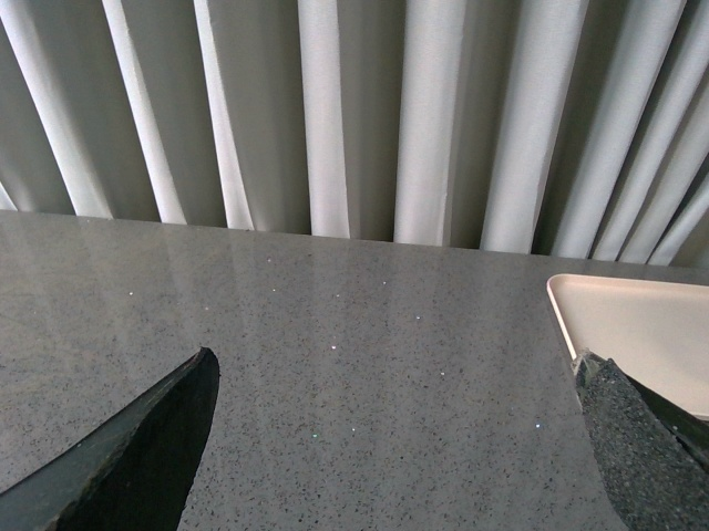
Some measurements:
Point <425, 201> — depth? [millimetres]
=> roughly 631 millimeters
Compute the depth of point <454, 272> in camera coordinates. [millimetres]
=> roughly 605 millimeters
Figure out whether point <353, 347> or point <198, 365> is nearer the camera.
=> point <198, 365>
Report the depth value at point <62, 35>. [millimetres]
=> roughly 588 millimeters
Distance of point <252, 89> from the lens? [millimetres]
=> roughly 578 millimeters
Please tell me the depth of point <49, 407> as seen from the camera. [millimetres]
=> roughly 397 millimeters
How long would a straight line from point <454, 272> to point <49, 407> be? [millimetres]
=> roughly 480 millimeters
